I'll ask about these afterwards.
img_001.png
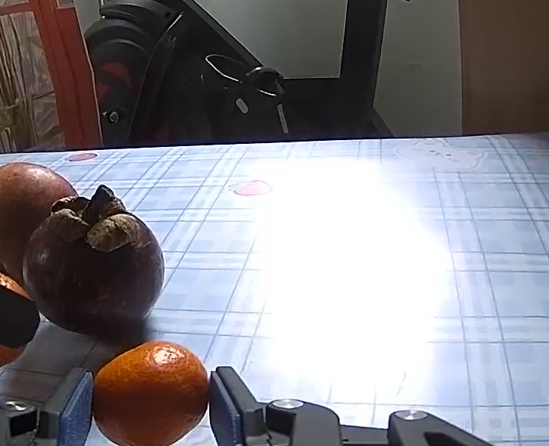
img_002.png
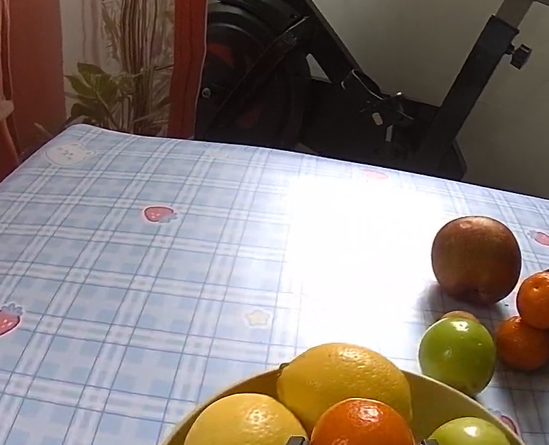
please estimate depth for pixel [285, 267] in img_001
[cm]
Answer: 27.4 cm
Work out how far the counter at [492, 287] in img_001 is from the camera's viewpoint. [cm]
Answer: 24.2 cm
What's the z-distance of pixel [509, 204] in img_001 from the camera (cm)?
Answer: 31.1 cm
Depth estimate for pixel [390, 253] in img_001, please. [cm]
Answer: 27.7 cm
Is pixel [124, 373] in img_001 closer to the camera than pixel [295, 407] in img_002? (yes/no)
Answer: yes
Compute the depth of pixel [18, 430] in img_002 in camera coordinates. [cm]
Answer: 23.6 cm
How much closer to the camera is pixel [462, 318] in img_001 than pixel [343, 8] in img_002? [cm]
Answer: 109.4 cm
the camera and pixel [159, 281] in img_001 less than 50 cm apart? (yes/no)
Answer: yes
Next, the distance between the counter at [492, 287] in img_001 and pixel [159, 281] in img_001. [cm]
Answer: 14.8 cm
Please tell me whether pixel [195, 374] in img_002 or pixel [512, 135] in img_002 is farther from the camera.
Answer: pixel [512, 135] in img_002
